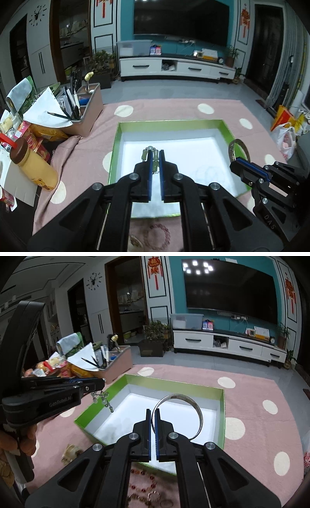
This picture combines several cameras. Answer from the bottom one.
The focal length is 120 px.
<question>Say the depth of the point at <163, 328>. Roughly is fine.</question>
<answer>1.80 meters</answer>
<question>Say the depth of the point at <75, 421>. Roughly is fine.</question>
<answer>0.20 meters</answer>
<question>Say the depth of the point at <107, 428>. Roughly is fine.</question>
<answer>0.27 meters</answer>
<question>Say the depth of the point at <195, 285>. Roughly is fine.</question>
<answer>1.30 meters</answer>
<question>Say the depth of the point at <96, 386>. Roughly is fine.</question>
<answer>0.16 meters</answer>
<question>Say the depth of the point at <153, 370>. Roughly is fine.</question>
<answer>0.49 meters</answer>
